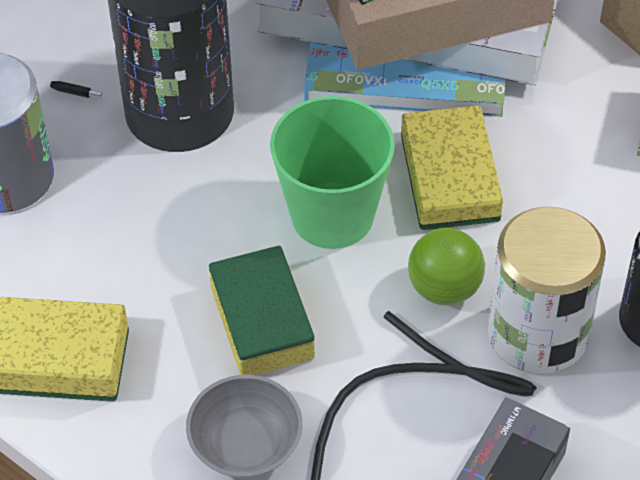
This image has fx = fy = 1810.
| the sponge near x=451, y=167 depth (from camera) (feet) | 4.5 |
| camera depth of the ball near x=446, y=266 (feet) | 4.3 |
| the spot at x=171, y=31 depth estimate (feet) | 4.3 |
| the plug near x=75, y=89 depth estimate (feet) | 4.8 |
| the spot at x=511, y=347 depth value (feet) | 4.2 |
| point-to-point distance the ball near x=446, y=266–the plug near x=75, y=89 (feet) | 1.2 |
